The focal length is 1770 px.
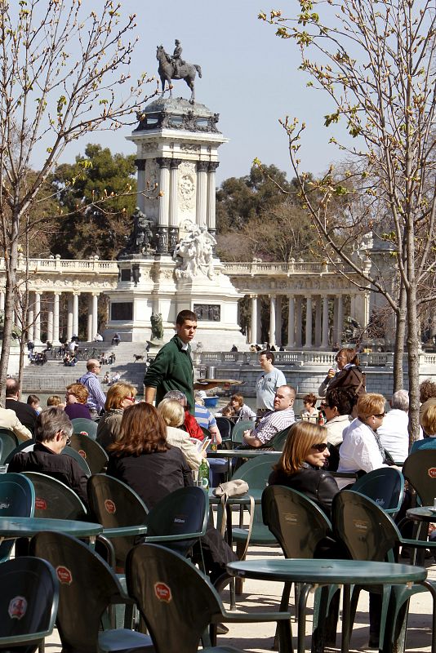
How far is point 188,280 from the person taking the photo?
73.6 metres

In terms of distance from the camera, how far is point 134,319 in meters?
74.3

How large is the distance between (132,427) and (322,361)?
195 feet

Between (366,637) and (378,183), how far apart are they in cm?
1447

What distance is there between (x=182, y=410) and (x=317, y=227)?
37.0 ft

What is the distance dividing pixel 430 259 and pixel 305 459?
44.8 meters

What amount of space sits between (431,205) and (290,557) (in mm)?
14650

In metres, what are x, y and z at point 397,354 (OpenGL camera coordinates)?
(2.68, -0.42, -26.50)

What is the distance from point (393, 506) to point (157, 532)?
6.50ft

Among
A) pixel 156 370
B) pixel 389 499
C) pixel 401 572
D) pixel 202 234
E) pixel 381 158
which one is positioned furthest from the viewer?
pixel 202 234

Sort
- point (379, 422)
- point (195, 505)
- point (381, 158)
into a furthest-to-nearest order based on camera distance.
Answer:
point (381, 158), point (379, 422), point (195, 505)

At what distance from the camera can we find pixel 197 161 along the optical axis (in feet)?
244

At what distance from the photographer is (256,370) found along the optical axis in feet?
219

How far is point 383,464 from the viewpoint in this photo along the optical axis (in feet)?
39.5

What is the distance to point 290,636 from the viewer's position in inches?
270

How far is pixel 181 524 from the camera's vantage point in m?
8.31

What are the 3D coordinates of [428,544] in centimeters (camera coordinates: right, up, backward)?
(109, -113, -914)

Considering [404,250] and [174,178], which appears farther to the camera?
[174,178]

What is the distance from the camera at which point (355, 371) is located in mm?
16987

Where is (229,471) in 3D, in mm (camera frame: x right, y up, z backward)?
(97, -1276, -15592)

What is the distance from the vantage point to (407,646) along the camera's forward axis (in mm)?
9833

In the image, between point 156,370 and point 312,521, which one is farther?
point 156,370

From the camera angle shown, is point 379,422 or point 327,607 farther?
point 379,422
